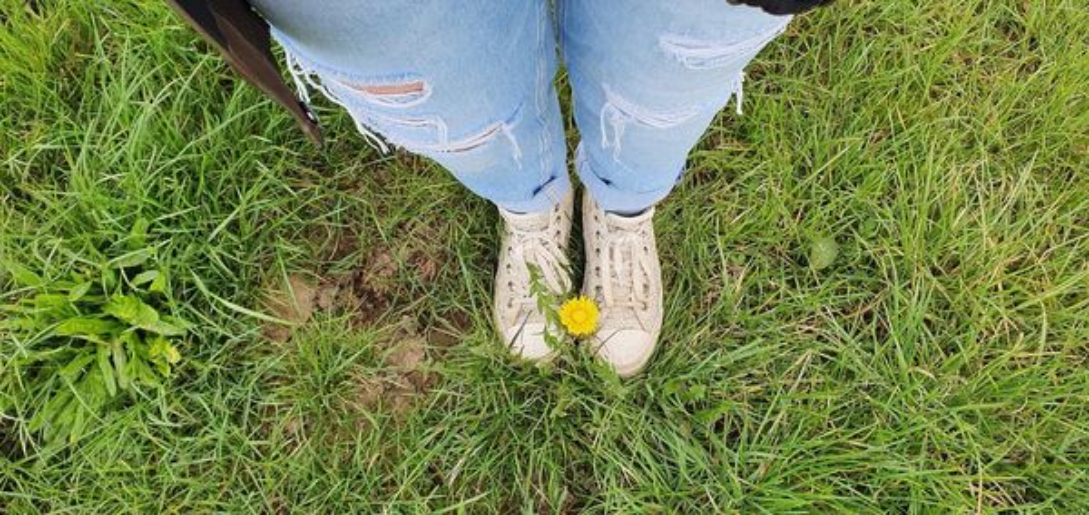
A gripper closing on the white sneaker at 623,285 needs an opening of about 0.09 meters.
